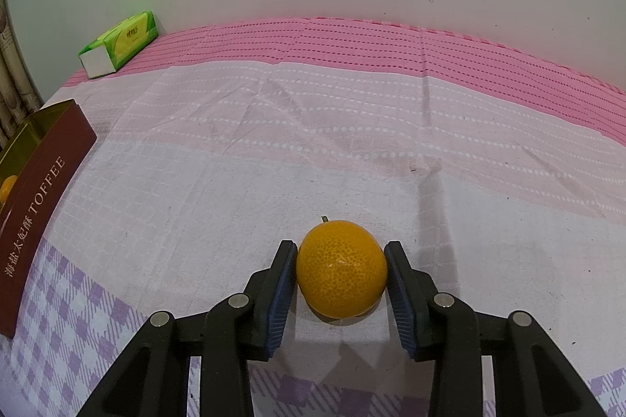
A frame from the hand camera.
Down or up in the picture: which way must the green tissue pack go to end up at the bumpy round orange fruit near column 342, row 272?
down
If a person carried the bumpy round orange fruit near column 342, row 272 to the green tissue pack, would they be moving it farther from the camera or closer to the camera?
farther
Direction check: does moving the bumpy round orange fruit near column 342, row 272 to the green tissue pack mean going left or right in the image?
left
In this gripper camera view, is the bumpy round orange fruit near column 342, row 272 narrow enough to fit between fingers that open to 2 cm? Write 1 for yes and 0 for no.
0
